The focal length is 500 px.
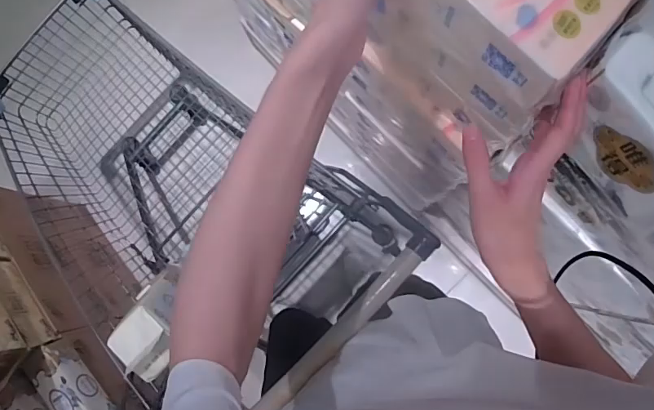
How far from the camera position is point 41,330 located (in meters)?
0.925

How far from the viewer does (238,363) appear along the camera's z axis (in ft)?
1.149

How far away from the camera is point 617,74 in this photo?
1.079ft

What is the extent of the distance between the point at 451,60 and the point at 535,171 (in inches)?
5.78

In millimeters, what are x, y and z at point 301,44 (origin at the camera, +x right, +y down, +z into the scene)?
(-19, -110, 334)

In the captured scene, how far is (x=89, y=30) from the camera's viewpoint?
98.4cm

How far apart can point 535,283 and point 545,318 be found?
38 mm

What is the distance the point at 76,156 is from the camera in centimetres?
111.0

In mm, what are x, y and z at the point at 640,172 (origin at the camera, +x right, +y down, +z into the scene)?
(269, -17, 373)

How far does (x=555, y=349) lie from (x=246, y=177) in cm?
31.7

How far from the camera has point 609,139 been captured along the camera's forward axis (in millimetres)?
384

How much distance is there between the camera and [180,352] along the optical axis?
34.3 centimetres

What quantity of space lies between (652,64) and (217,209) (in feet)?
1.146

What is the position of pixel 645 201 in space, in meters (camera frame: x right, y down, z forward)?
(0.288, 0.009, 0.394)

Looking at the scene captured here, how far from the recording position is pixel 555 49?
1.068 feet

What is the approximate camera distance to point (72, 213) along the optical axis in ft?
3.083
